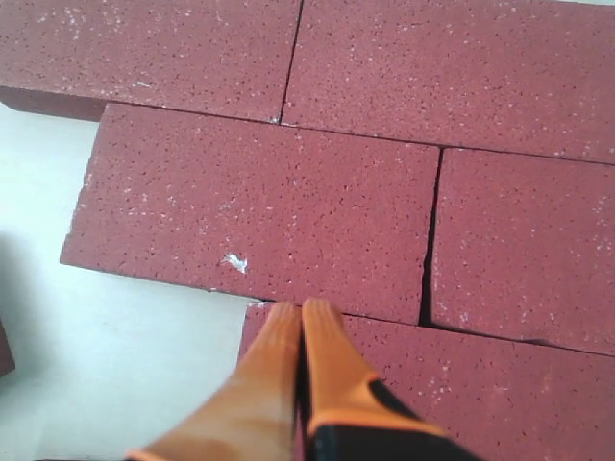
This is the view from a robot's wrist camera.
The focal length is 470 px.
fingertips to the red brick at (x=524, y=250) along approach axis ... 16.5cm
the red brick at (x=524, y=250) L-R distance from jaws ... right 13.7cm
